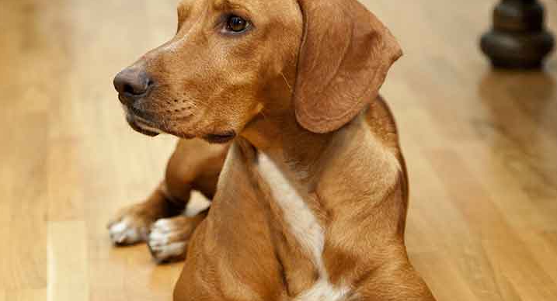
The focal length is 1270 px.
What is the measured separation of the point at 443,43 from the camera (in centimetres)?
425

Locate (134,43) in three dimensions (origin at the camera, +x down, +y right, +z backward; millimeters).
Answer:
(-363, -487, -4263)

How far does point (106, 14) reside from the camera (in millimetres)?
4639

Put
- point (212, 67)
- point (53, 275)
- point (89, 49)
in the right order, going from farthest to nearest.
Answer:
point (89, 49), point (53, 275), point (212, 67)

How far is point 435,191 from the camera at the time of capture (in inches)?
118

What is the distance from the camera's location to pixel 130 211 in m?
2.74

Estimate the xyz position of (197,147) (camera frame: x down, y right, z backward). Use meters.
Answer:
(-0.01, -0.16, -2.56)

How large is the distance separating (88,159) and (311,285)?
4.28 ft

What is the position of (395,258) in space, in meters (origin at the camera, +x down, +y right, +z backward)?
(0.17, 0.19, -2.05)

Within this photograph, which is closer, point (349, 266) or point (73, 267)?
point (349, 266)

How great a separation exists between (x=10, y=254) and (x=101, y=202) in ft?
1.10

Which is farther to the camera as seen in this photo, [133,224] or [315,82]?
[133,224]

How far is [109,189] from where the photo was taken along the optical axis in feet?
9.92

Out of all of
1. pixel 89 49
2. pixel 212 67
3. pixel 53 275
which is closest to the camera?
pixel 212 67

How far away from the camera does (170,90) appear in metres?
1.88

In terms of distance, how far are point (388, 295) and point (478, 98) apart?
1749 millimetres

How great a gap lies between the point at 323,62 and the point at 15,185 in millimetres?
1329

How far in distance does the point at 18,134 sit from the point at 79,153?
0.77 feet

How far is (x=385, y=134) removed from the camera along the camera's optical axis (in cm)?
216

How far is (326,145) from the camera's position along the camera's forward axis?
2029mm

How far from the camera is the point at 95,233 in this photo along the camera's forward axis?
9.07 feet

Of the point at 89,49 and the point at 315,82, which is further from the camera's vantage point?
the point at 89,49

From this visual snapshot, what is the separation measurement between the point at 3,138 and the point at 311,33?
1.64m
